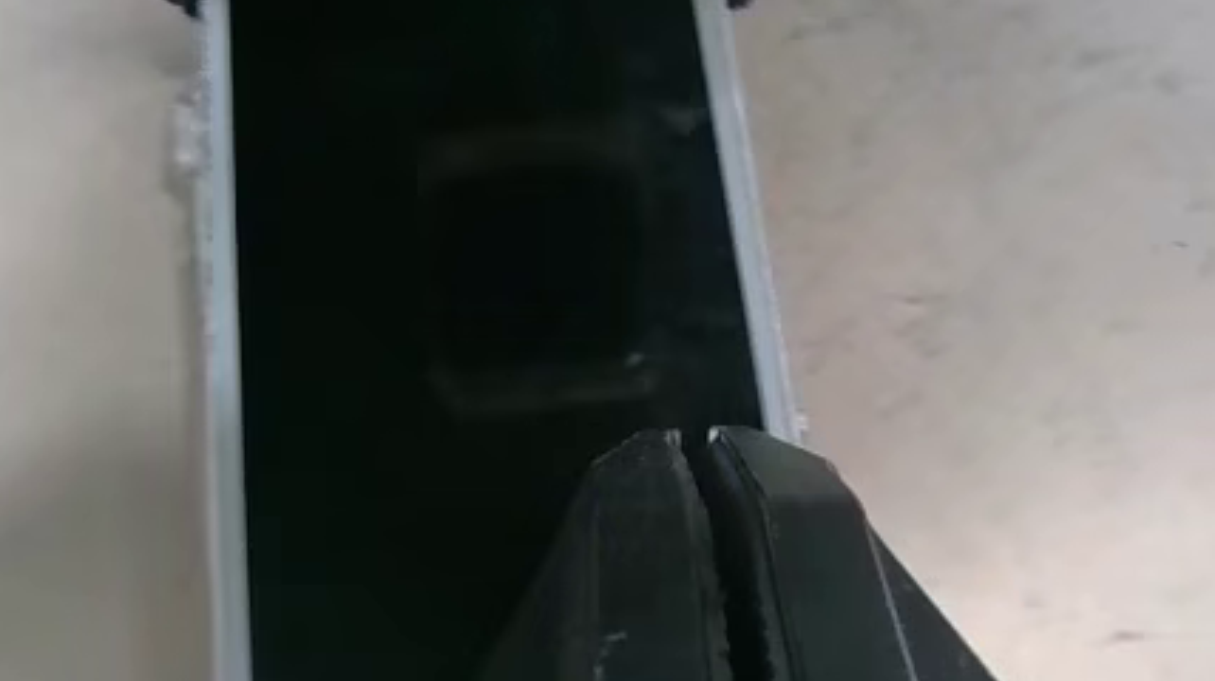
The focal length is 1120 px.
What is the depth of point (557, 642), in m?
0.068
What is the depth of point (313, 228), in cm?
10.7
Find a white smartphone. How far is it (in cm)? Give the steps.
Location: (489, 268)
Edges: (208, 359), (775, 334)
Apparent size = √((775 - 208)² + (359 - 334)²) = 568 px
Real size ≈ 5.3 cm
Distance = focal length × real size / apparent size = 1120 × 5.3 / 568 = 10.5 cm
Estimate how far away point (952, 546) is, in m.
0.113
